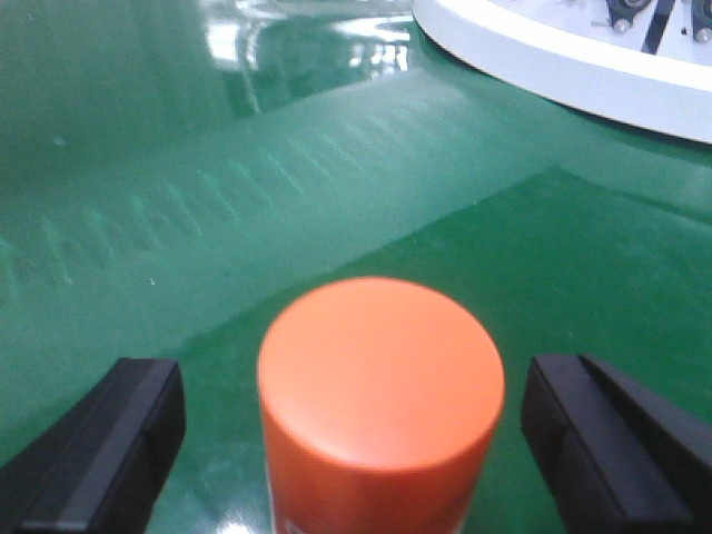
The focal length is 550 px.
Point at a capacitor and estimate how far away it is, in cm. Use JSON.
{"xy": [381, 384], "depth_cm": 9.4}
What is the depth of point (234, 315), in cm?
21.6
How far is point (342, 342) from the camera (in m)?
0.101
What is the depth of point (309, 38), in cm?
48.5
